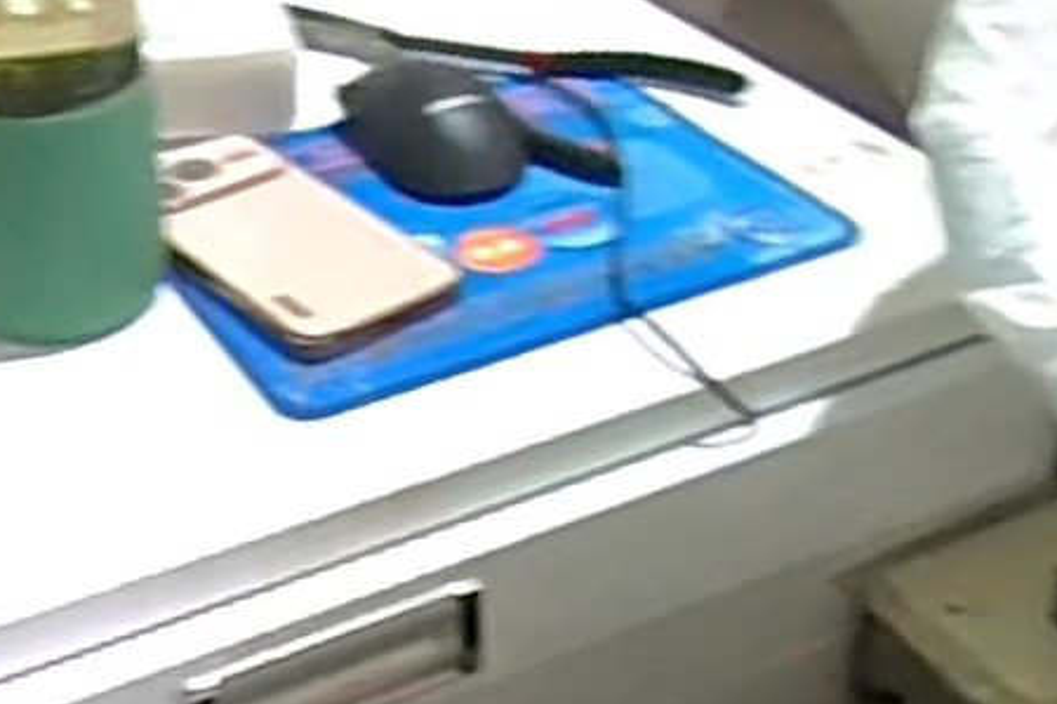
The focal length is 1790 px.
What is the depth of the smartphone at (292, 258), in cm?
72.4
